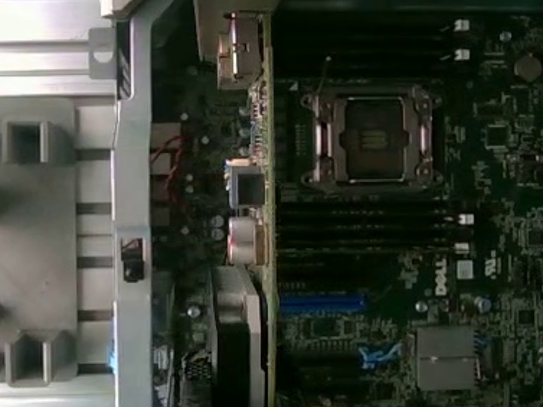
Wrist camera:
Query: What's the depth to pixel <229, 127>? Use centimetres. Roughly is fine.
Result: Maybe 40 centimetres.
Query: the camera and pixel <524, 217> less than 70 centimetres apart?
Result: yes
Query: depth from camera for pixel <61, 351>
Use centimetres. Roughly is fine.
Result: Around 39 centimetres.
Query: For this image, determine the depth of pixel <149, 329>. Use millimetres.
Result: Maybe 251 millimetres.
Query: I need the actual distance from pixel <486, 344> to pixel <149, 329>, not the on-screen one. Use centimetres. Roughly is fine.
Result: Around 28 centimetres, point to point.
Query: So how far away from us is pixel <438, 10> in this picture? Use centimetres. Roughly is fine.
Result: 42 centimetres, roughly.
